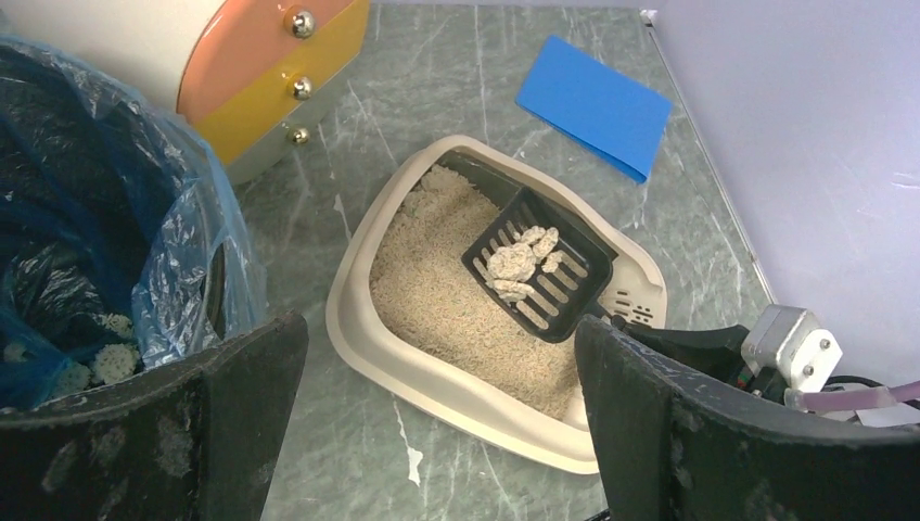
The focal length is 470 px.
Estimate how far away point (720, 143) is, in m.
0.801
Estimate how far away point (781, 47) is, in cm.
68.3
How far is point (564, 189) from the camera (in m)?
0.505
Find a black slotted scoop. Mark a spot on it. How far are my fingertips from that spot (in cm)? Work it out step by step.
Where the fingertips would meet: pixel (439, 318), depth ~ 14.9 cm
Black slotted scoop: pixel (547, 314), depth ~ 41.8 cm
Forward = object depth - fingertip depth = 41.8 - 14.9 = 26.9 cm
Right of the fingertips ~ 8.5 cm
Down from the fingertips ~ 2.8 cm
Total distance = sqrt(forward**2 + right**2 + down**2) = sqrt(26.9**2 + 8.5**2 + 2.8**2) = 28.3 cm
